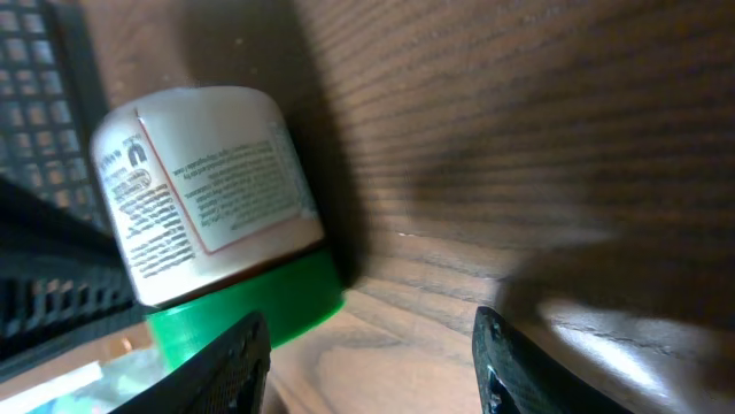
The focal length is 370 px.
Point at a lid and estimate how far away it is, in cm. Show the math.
Pixel: (294, 292)
Endpoints: (161, 350), (339, 282)
Size in the image = √((339 − 161)² + (350 − 282)²) = 191 px
Actual size ≈ 5.9 cm
Depth = focal length × actual size / size in the image = 370 × 5.9 / 191 = 11.4 cm
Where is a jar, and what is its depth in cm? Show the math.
Pixel: (210, 202)
Endpoints: (121, 251), (307, 189)
Size in the image = √((307 − 121)² + (251 − 189)²) = 196 px
Actual size ≈ 6.1 cm
Depth = focal length × actual size / size in the image = 370 × 6.1 / 196 = 11.5 cm
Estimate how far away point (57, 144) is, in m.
0.456
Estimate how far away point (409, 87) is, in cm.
10.1
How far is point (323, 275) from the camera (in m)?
0.125
